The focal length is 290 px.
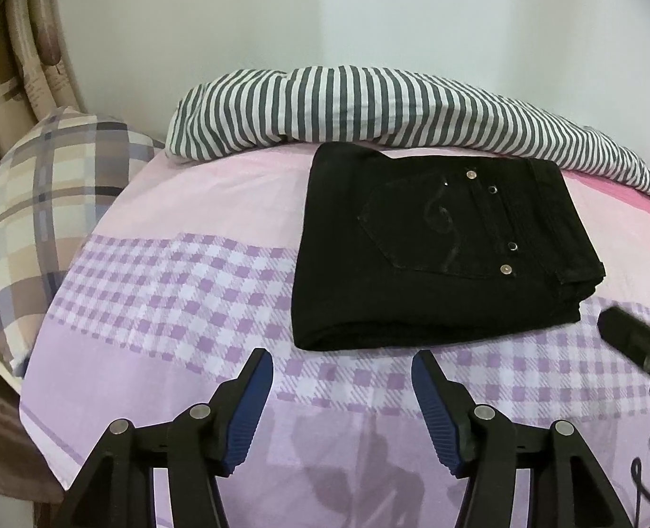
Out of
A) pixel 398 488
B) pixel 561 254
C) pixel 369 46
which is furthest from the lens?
pixel 369 46

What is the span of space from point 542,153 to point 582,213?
0.385 ft

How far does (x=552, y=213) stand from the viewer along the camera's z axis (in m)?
0.209

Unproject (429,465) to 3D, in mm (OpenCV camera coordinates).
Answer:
(68, 133, 152)

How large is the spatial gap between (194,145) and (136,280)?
225 mm

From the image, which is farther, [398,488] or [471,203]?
[471,203]

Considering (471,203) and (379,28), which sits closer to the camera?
(471,203)

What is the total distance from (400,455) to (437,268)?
0.142 m

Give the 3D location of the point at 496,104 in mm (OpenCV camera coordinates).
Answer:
(245, -235, 325)

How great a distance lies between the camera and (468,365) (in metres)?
0.194

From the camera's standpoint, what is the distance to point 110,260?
0.286 metres

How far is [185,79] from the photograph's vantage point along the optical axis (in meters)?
0.479

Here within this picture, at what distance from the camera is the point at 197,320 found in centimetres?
22.7

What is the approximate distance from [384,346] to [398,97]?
1.001 ft

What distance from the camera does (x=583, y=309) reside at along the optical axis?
209 millimetres

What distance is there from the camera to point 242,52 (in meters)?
0.437

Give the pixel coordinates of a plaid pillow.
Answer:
(41, 213)

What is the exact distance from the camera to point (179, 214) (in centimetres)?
32.0
